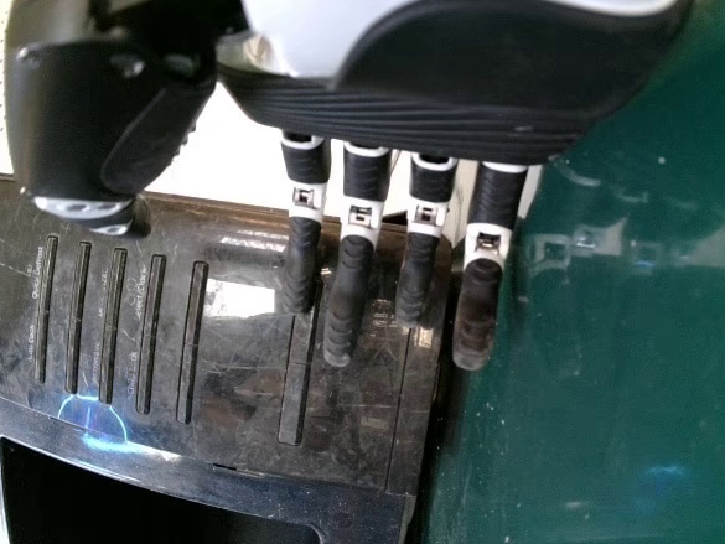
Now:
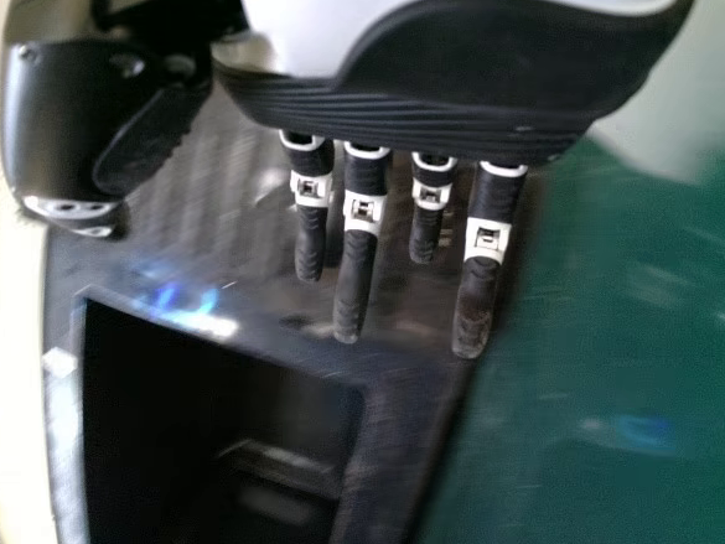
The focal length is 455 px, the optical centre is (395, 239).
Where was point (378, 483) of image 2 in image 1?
out of view
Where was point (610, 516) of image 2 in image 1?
out of view
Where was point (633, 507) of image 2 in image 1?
out of view
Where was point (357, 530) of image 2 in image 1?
out of view
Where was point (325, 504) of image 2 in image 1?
out of view
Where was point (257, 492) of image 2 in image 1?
out of view
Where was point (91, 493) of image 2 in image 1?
out of view
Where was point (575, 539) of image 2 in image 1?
out of view
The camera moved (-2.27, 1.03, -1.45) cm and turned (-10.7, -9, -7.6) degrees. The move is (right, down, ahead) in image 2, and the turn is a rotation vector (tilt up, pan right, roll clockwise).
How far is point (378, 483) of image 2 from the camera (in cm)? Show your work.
In image 1: out of view, so can't triangulate
Depth ≈ 21.7 cm
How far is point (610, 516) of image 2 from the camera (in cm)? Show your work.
In image 1: out of view, so can't triangulate
Depth ≈ 24.3 cm
